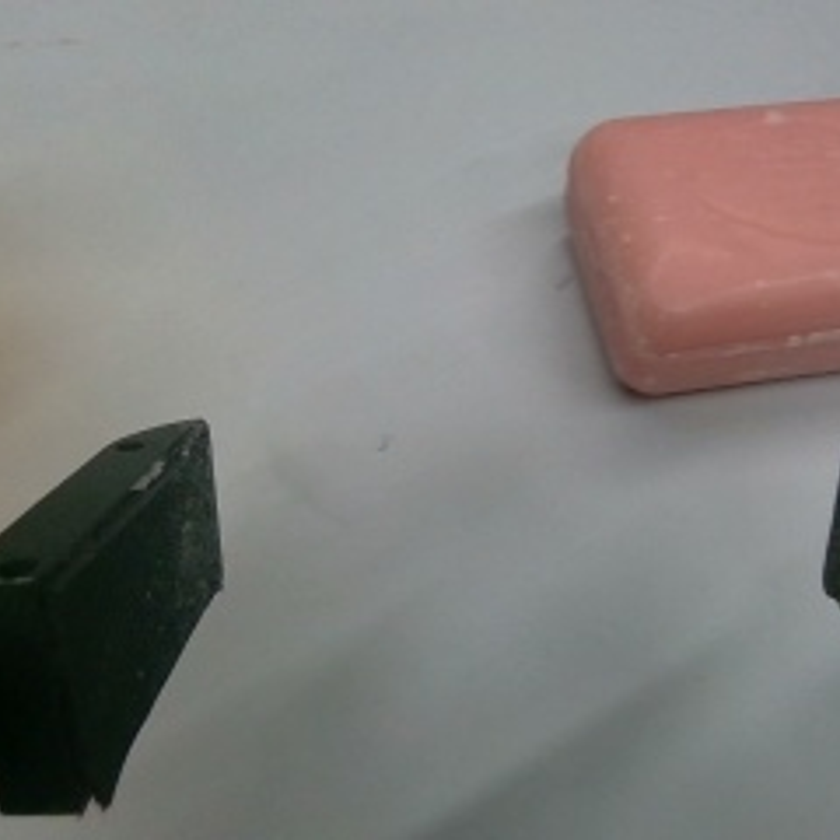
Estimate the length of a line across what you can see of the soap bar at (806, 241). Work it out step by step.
True size ≈ 5.4 cm
Endpoints: (788, 103), (824, 374)
Size in the image = √((824 − 788)² + (374 − 103)²) = 273 px
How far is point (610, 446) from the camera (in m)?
0.142
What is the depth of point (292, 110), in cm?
19.1
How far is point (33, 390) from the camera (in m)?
0.147
